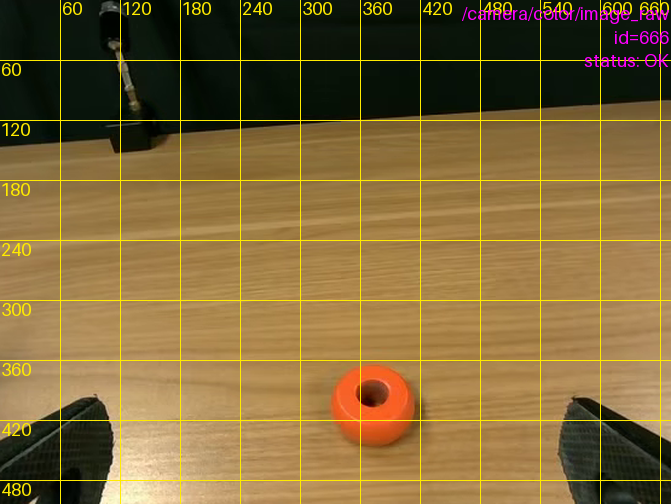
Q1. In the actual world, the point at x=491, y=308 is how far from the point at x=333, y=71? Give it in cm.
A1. 48.1

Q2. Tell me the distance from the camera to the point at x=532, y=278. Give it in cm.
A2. 33.9

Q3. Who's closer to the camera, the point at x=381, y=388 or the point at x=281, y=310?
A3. point at x=381, y=388

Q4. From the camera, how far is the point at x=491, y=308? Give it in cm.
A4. 31.8

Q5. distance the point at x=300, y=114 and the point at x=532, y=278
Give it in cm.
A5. 48.3

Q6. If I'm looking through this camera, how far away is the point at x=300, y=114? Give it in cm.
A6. 71.6

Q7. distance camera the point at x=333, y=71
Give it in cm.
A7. 67.8

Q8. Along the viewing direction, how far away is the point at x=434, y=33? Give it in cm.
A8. 64.2

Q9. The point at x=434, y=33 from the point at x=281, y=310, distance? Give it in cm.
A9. 49.5

